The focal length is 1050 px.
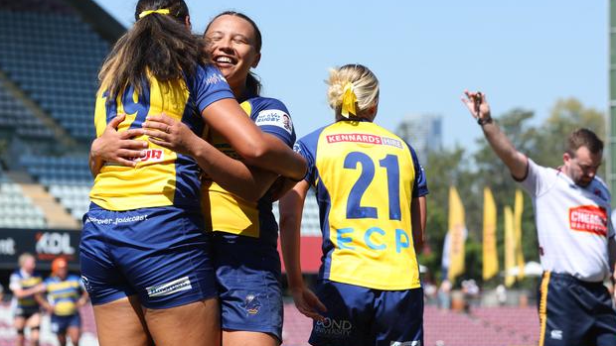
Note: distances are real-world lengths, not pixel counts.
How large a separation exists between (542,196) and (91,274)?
14.0ft

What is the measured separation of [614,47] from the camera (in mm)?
15146

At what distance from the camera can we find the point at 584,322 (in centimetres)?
741

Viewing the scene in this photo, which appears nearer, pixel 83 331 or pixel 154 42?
pixel 154 42

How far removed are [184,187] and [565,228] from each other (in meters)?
4.20

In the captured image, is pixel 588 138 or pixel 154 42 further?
pixel 588 138

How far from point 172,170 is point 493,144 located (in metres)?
3.29

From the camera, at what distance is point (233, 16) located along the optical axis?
462cm

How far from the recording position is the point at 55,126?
33796 millimetres

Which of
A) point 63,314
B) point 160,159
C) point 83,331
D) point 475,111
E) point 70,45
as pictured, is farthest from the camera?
point 70,45

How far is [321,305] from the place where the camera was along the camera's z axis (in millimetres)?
5188

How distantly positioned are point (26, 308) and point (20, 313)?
15 centimetres

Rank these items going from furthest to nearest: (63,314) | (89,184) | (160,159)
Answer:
(89,184), (63,314), (160,159)

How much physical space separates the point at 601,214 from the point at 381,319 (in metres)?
2.97

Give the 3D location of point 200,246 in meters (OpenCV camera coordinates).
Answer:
(-0.41, 0.28, 4.03)

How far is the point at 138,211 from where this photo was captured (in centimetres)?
395

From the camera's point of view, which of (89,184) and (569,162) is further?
(89,184)

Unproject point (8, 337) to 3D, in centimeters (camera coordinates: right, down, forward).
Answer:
(-711, 392, 2501)

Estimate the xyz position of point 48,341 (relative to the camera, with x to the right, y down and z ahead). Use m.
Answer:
(-5.79, 3.76, 23.46)

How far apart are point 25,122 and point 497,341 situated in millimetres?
16534

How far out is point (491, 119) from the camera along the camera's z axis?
260 inches

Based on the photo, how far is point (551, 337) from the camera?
7.53 meters

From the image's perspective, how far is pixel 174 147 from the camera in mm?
3913
